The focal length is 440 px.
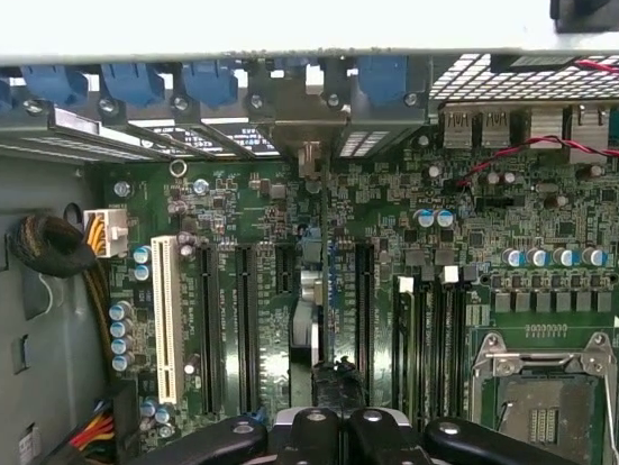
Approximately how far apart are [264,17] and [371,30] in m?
0.02

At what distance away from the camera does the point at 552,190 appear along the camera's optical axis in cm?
22.0

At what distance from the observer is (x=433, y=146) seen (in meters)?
0.22

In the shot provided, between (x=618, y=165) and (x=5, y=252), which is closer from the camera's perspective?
(x=5, y=252)

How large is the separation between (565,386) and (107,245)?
0.24 metres

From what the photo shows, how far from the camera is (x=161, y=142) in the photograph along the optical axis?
0.16 metres

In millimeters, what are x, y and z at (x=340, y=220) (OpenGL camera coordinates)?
(16, 6, -228)

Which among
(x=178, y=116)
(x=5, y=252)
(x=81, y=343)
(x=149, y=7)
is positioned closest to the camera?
(x=149, y=7)

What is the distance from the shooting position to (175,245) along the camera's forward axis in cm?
22.5

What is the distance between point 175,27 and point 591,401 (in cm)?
26.2

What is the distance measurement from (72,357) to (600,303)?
0.26 metres

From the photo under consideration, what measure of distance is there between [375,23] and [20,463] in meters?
0.21

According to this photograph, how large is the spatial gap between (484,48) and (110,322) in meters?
0.22

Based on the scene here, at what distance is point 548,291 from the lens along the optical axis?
227mm

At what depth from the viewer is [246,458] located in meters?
0.09

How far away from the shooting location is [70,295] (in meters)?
0.21

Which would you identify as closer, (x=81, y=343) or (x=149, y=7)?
(x=149, y=7)

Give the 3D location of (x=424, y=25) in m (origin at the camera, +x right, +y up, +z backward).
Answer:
(0.020, 0.035, -0.076)

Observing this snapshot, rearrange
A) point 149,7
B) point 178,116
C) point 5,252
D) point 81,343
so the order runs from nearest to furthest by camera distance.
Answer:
point 149,7 < point 178,116 < point 5,252 < point 81,343

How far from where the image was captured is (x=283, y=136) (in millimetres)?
141

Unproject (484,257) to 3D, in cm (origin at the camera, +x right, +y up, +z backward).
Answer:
(9.0, -1.3, -22.7)

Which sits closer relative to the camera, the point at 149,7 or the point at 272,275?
the point at 149,7

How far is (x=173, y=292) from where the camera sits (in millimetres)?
223
